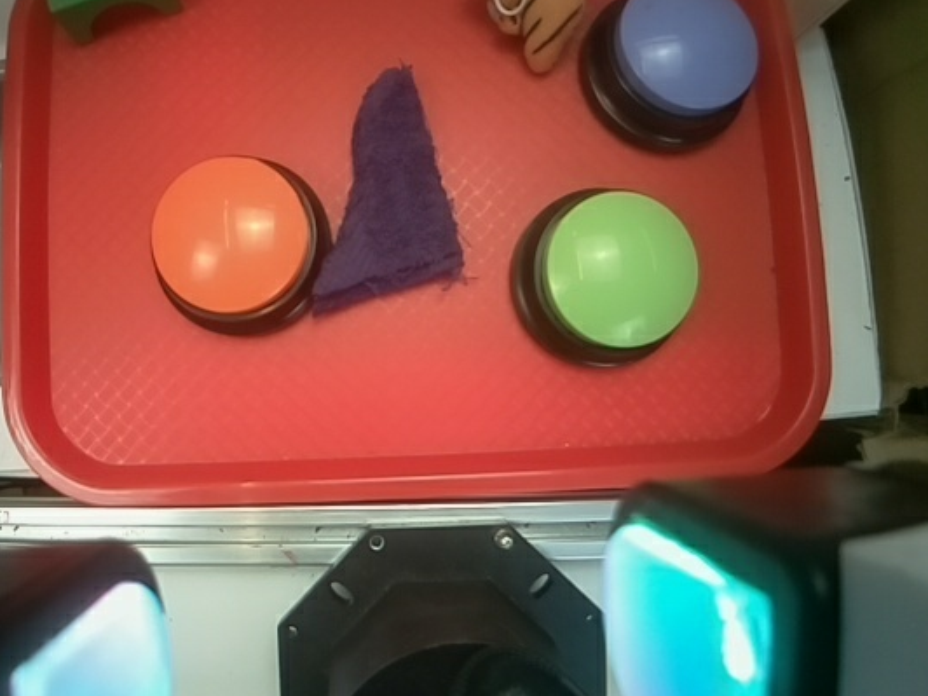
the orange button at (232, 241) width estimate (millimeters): 78
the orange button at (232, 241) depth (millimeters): 261
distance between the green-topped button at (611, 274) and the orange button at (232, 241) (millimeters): 173
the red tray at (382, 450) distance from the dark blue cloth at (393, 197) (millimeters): 126
